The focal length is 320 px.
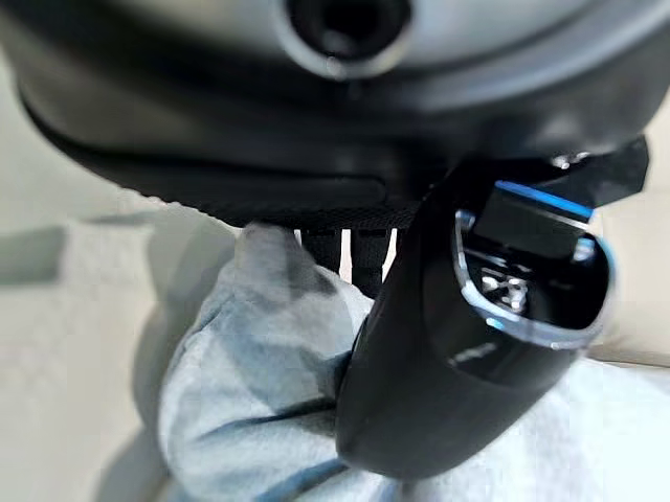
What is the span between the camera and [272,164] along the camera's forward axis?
0.197 ft

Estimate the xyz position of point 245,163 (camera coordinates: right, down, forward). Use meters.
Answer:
(-0.020, -0.019, 0.060)

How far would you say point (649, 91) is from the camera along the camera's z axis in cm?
4.6

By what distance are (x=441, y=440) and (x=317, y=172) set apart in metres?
0.06

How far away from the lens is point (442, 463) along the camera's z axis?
69mm

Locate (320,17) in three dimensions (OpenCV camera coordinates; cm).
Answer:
(-0.4, -3.2, 4.1)

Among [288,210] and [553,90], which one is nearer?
[553,90]

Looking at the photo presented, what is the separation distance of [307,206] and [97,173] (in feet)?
0.14

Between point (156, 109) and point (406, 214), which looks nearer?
point (156, 109)

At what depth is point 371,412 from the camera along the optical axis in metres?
0.07

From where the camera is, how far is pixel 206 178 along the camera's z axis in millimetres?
64

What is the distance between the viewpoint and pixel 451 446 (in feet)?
0.20

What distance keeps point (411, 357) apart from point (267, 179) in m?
0.04

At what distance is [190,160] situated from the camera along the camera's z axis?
6.1 centimetres

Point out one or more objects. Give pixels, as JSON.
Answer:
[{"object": "cloth", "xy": [263, 377]}]

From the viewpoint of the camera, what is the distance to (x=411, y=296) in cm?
5.3
